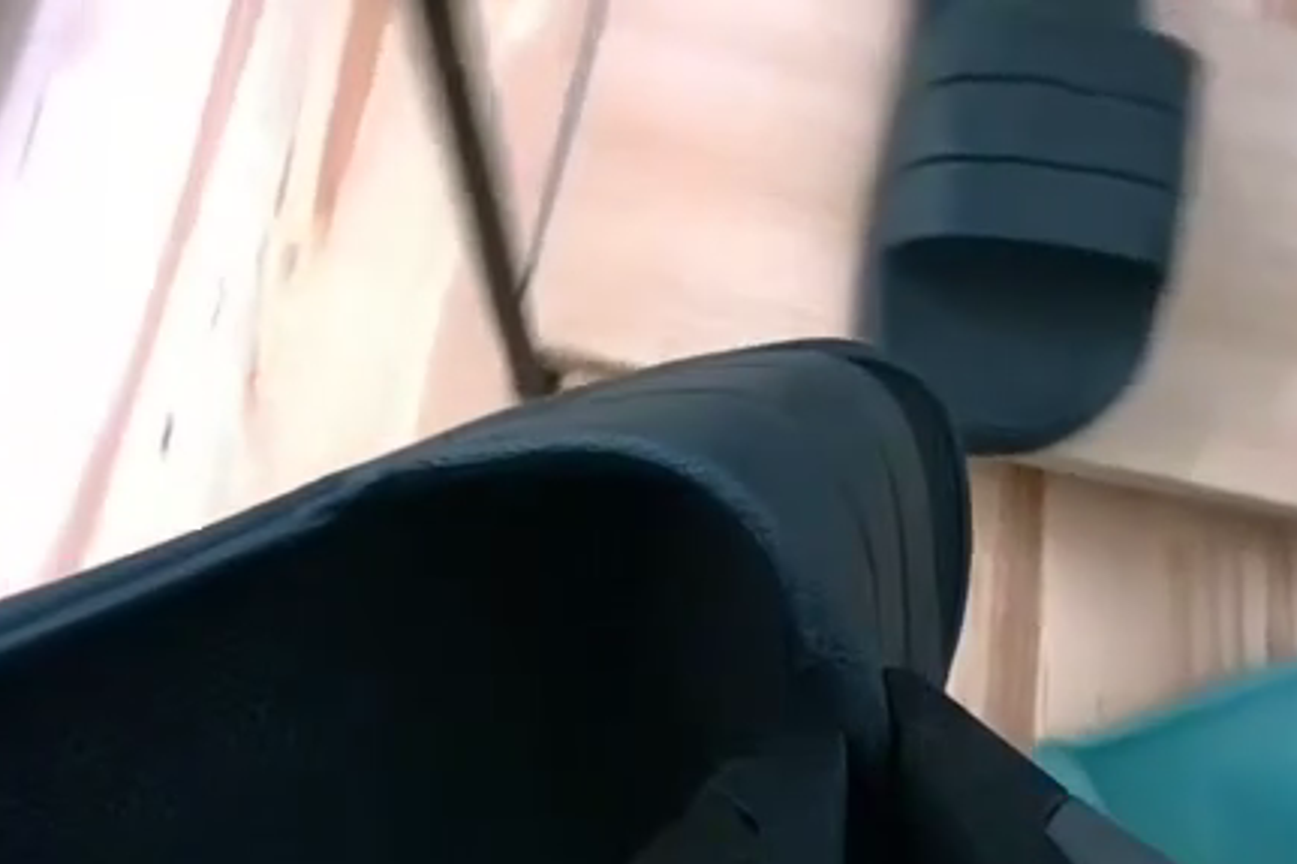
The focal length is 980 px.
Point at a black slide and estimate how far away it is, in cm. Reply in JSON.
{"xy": [1030, 191], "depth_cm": 28.1}
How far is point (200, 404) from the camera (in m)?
0.328
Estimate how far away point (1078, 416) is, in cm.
29.5
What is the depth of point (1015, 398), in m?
0.295
